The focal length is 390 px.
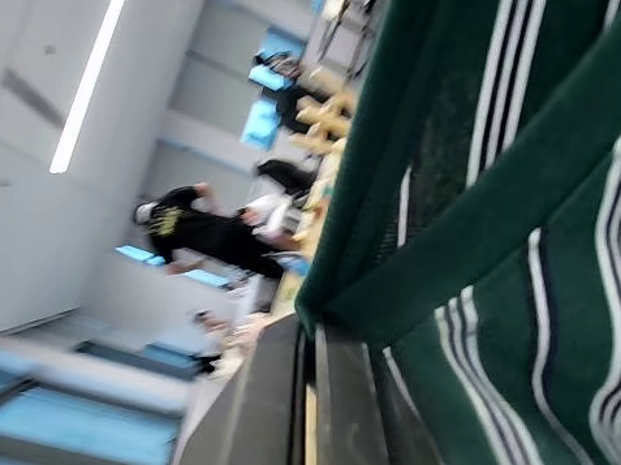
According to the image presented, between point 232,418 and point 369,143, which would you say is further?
point 369,143

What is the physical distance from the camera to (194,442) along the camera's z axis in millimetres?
59

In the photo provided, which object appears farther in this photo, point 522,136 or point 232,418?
point 522,136

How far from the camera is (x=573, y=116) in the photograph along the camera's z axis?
9.6 cm

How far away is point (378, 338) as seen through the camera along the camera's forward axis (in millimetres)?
98

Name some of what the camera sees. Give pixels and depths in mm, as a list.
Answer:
- T-shirt (524, 245): 102 mm

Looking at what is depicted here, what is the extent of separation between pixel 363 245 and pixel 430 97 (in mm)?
36

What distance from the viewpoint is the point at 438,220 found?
0.097 metres

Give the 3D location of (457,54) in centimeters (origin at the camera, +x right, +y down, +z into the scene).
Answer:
(3.2, -3.9, 9.4)

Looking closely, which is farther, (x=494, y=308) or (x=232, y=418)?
(x=494, y=308)

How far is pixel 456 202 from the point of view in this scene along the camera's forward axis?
9.7cm

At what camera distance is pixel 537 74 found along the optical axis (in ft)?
0.316

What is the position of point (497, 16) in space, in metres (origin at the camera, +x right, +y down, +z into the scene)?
(0.041, -0.046, 0.094)

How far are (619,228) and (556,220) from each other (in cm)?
1.4

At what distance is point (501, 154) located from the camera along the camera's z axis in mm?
98

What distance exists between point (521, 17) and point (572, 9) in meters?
0.011

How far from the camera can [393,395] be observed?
65 millimetres

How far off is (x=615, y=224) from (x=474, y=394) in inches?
2.14
